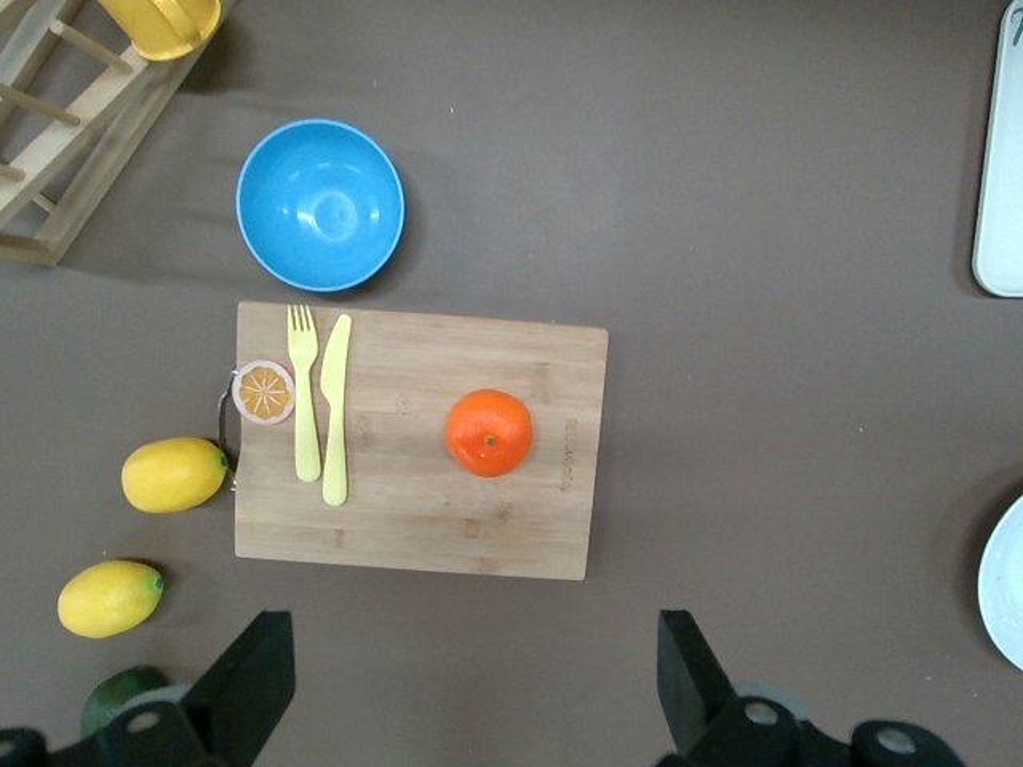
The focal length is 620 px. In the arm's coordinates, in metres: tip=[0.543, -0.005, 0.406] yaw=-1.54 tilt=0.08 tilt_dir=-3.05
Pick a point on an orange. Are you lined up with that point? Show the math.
Orange: pixel (488, 435)
Where the gripper would land: (502, 385)
Error right in the picture ≈ -0.012 m
Error up in the picture ≈ -0.032 m
Picture right, in the arm's axes = (cos(yaw), sin(yaw)) = (cos(-1.54), sin(-1.54)) = (0.031, -1.000)
Picture up, in the arm's axes = (-sin(yaw), cos(yaw)) = (1.000, 0.031)
Move = error right × picture right + error up × picture up = -0.012 × (0.031, -1.000) + (-0.032) × (1.000, 0.031) = (-0.032, 0.011) m
New position = tip + move = (0.543, -0.005) + (-0.032, 0.011) = (0.511, 0.006) m
Distance to move = √((-0.032)² + 0.011²) = 0.034 m
Lined up (within 0.02 m)? 0.034 ≥ 0.02, so no
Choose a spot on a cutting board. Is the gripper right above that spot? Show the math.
Cutting board: pixel (417, 512)
Where the gripper would land: (502, 385)
Error right in the picture ≈ -0.082 m
Error up in the picture ≈ -0.116 m
Picture right, in the arm's axes = (cos(yaw), sin(yaw)) = (cos(-1.54), sin(-1.54)) = (0.031, -1.000)
Picture up, in the arm's axes = (-sin(yaw), cos(yaw)) = (1.000, 0.031)
Move = error right × picture right + error up × picture up = -0.082 × (0.031, -1.000) + (-0.116) × (1.000, 0.031) = (-0.119, 0.078) m
New position = tip + move = (0.543, -0.005) + (-0.119, 0.078) = (0.424, 0.073) m
Distance to move = √((-0.119)² + 0.078²) = 0.142 m
Lined up (within 0.02 m)? 0.142 ≥ 0.02, so no
